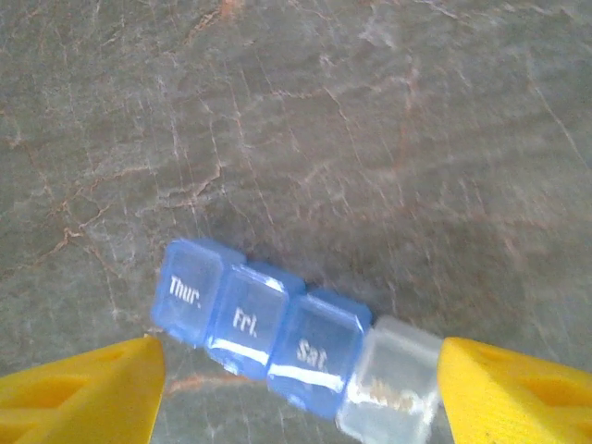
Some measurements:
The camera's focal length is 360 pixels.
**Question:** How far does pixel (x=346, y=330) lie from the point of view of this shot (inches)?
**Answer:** Pixel (x=346, y=330) sits about 4.9 inches away.

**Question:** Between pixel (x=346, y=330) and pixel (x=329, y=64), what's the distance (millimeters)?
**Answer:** I get 101 millimeters.

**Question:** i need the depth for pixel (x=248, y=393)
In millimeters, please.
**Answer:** It's about 164 millimeters away.

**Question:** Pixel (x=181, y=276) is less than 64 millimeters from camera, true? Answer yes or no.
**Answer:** no

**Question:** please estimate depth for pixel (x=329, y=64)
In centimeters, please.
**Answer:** 14.3 centimeters or so.

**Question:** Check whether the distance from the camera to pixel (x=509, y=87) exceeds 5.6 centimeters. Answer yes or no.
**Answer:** yes

